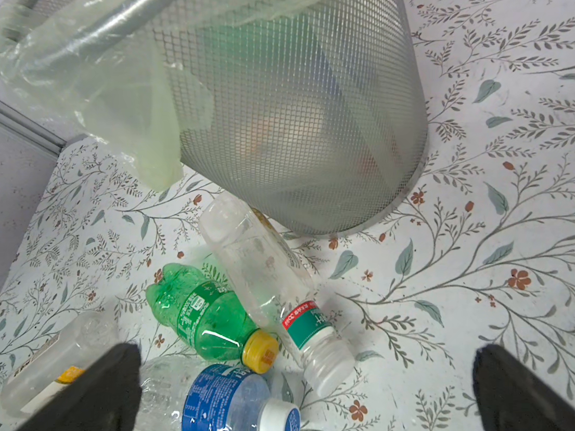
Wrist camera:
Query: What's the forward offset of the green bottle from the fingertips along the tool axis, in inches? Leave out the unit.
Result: 7.2
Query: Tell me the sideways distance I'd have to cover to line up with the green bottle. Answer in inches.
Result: 4.3 left
